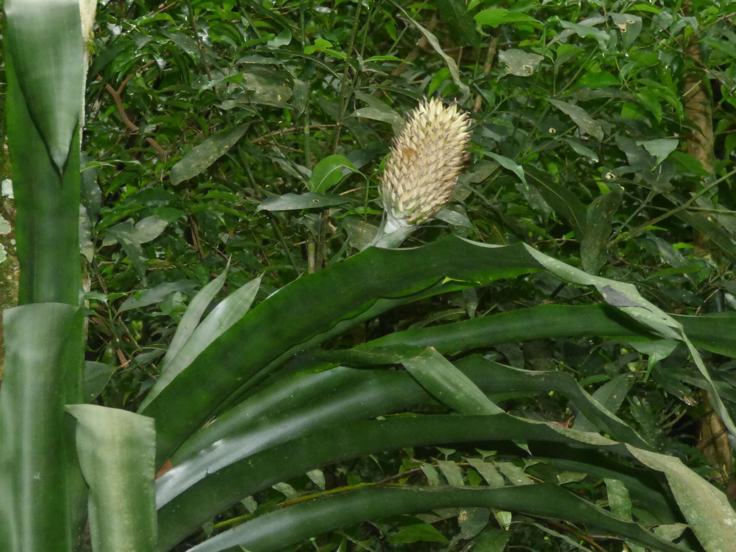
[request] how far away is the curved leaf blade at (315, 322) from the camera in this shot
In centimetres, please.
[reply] About 114.8 centimetres
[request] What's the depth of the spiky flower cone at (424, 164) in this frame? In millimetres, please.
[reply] About 1263 millimetres
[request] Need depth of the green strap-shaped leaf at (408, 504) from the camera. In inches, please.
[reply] About 48.3 inches
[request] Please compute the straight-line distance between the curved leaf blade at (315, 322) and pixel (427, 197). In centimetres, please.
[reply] About 21.2 centimetres
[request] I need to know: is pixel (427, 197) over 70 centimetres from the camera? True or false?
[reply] True
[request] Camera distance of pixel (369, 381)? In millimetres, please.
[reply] About 1242 millimetres
